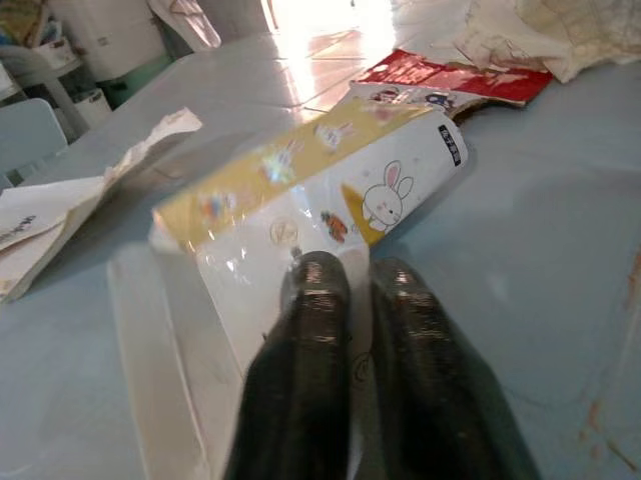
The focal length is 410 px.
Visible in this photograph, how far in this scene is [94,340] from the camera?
5.63 inches

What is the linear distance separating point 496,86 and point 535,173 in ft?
0.287

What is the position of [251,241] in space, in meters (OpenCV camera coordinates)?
(-0.022, 0.001, 0.124)

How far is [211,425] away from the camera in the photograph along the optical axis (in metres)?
0.098

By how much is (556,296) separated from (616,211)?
4.2cm

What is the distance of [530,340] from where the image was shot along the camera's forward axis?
10.2cm

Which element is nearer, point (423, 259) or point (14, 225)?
point (423, 259)

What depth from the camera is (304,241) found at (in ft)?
0.405

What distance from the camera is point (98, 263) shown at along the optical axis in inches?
7.35

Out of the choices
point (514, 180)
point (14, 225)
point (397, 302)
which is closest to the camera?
point (397, 302)

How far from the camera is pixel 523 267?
12.1cm

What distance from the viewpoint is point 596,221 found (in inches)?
5.00

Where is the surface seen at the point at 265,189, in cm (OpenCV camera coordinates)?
(-1.9, -1.6, 13.3)

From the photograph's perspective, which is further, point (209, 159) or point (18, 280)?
point (209, 159)

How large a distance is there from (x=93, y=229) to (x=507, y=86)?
0.773 feet

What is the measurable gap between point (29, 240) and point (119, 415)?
0.465ft

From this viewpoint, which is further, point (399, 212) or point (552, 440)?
point (399, 212)

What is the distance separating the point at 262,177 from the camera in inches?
5.29

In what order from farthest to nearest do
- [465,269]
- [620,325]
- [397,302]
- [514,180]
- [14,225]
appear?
1. [14,225]
2. [514,180]
3. [465,269]
4. [620,325]
5. [397,302]

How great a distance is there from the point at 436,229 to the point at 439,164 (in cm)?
2.4

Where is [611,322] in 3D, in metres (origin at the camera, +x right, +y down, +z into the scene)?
(0.071, 0.021, 0.100)

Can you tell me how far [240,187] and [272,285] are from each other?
36 millimetres

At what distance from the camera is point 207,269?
12.2cm
